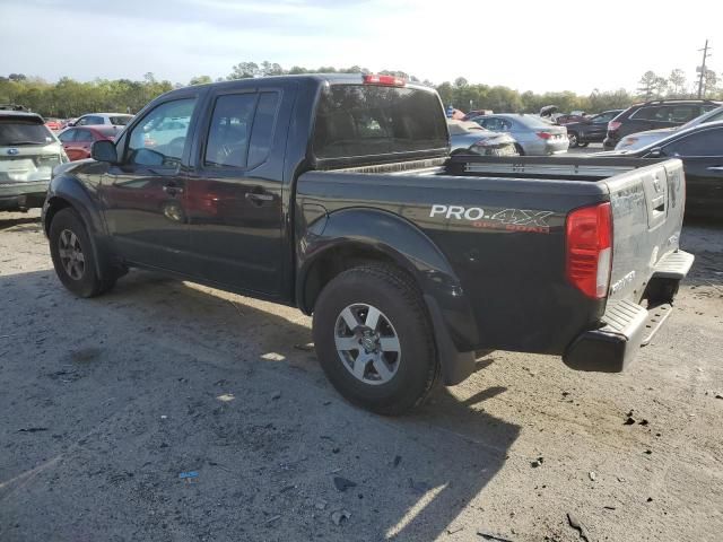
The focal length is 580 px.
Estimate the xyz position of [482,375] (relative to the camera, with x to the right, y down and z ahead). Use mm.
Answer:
(848, 730, 4062)

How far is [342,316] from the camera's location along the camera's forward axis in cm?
351

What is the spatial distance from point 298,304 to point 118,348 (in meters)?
1.70

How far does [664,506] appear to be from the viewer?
269 cm

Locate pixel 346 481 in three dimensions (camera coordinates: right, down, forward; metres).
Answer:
(-0.08, 1.05, 2.91)

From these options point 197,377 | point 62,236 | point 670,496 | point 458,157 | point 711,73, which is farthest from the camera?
point 711,73

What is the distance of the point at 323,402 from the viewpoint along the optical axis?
3.69 metres

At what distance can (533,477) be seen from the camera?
2.93 m

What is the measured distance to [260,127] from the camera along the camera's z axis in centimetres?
397

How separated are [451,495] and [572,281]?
1.17 meters

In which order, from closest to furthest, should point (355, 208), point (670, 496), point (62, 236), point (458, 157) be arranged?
1. point (670, 496)
2. point (355, 208)
3. point (458, 157)
4. point (62, 236)

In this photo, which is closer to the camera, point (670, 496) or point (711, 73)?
point (670, 496)

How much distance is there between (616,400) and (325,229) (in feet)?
6.92

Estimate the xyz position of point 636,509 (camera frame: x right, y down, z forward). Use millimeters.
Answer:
(1264, 1098, 2672)

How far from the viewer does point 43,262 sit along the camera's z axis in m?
7.28

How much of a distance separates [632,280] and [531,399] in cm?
107

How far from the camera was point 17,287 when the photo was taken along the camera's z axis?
6215mm

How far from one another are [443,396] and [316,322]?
3.16 ft

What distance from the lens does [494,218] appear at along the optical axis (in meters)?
2.81

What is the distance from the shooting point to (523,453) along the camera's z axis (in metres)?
3.13

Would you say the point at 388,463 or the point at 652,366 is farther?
the point at 652,366

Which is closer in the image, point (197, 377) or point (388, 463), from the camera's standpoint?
point (388, 463)

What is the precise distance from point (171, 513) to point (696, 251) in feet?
22.6
